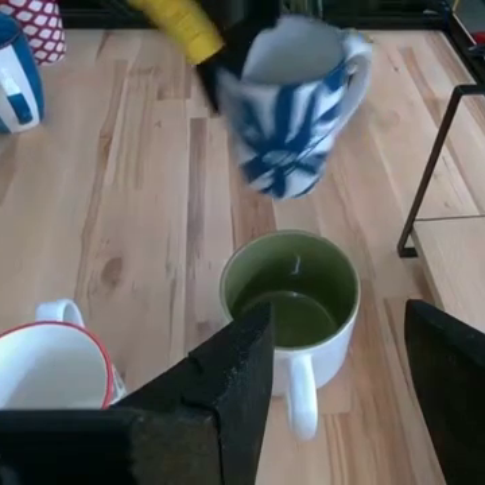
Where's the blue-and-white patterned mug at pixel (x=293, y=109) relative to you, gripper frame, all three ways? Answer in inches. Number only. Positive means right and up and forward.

-0.6, 1.5, 7.0

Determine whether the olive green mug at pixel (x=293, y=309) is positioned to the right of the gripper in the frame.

No.

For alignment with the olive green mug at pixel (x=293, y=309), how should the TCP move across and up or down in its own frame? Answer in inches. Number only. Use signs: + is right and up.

-0.7, -5.1

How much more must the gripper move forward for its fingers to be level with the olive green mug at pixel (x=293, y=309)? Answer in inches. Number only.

9.3

